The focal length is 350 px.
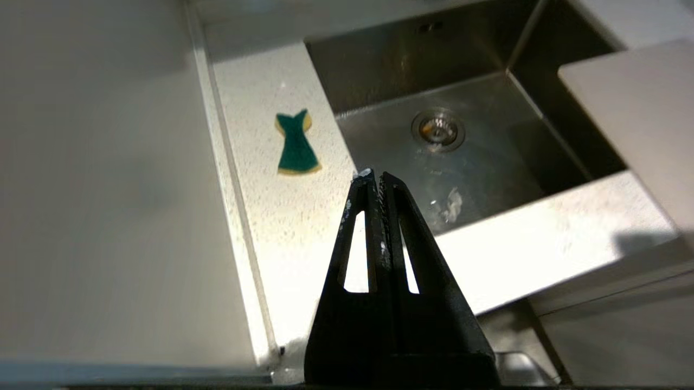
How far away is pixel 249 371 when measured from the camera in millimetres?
315

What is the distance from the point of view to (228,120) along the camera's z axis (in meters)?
0.510

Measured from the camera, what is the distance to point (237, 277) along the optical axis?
0.371 meters

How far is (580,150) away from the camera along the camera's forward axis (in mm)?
719

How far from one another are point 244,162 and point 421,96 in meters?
0.485

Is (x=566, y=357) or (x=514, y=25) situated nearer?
(x=514, y=25)

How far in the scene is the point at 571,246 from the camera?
43.8 cm

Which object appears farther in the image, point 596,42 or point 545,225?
point 596,42

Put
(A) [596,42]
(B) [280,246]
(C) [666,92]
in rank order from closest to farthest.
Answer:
(B) [280,246], (C) [666,92], (A) [596,42]

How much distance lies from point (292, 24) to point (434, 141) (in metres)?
0.362

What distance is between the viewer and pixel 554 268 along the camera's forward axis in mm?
422

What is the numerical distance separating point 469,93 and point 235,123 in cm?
55.0

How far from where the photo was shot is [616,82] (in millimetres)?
537

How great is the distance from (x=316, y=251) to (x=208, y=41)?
0.400 meters

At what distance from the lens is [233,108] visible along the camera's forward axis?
0.520 meters

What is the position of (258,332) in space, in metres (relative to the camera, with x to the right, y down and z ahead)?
(-0.091, 0.135, 0.358)

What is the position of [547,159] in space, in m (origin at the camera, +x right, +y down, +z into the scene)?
(0.411, -0.084, 0.726)

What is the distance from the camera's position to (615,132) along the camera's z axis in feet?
1.646

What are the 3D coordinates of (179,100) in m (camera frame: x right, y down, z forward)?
(-0.182, -0.108, 0.381)

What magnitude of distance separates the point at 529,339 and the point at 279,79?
1143mm

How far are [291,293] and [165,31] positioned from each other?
1.138ft

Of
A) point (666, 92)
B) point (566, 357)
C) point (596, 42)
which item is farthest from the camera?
point (566, 357)

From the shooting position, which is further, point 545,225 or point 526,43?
point 526,43
